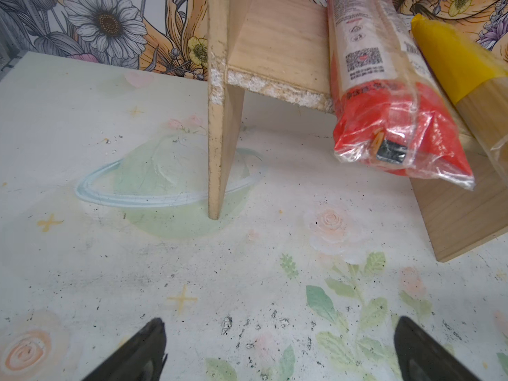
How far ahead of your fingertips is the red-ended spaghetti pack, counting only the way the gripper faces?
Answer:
around 7.0 centimeters
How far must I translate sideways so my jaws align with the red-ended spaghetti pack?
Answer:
right: 6.6 centimeters
